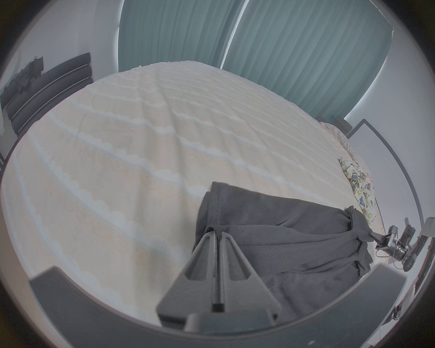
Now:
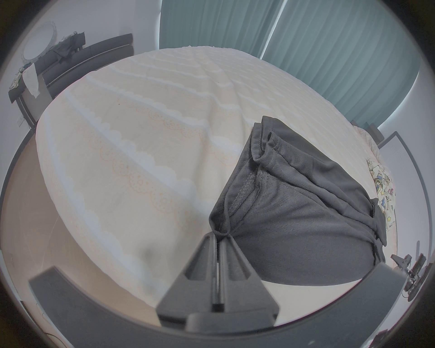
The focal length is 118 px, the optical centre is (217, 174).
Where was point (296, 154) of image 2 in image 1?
[251, 240]
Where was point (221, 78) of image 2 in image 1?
[162, 116]
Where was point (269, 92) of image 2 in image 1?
[224, 120]
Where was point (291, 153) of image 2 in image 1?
[245, 241]
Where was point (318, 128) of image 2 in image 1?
[285, 153]
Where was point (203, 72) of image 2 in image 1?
[142, 110]
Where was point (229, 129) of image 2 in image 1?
[166, 219]
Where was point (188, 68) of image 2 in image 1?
[126, 106]
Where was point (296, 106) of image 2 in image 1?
[258, 130]
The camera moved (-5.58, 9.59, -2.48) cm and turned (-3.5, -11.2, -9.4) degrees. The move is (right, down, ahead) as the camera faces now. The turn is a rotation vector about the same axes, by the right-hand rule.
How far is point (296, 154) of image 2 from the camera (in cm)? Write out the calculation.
Same point in image 1: (251, 240)
Lens distortion: too large to triangulate
Depth by eye: about 13.3 cm
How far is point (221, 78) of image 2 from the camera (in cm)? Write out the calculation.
Same point in image 1: (162, 116)
Lens distortion: too large to triangulate
Depth by eye: about 24.0 cm
